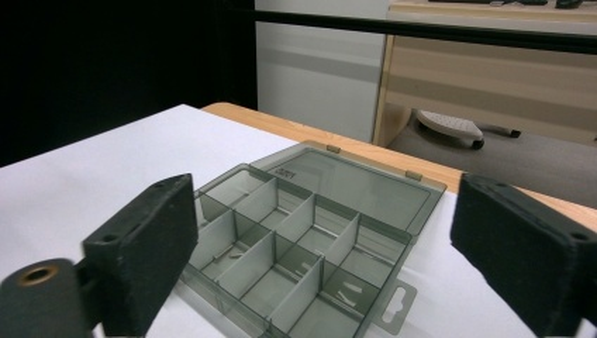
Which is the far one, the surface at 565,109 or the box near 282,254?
The surface at 565,109
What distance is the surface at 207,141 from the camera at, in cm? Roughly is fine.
48 centimeters
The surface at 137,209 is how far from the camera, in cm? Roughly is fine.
6 centimeters
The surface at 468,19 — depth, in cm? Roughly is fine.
99 centimeters
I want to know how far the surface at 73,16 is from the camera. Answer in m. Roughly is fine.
0.99 meters
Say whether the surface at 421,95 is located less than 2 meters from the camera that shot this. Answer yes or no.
Yes
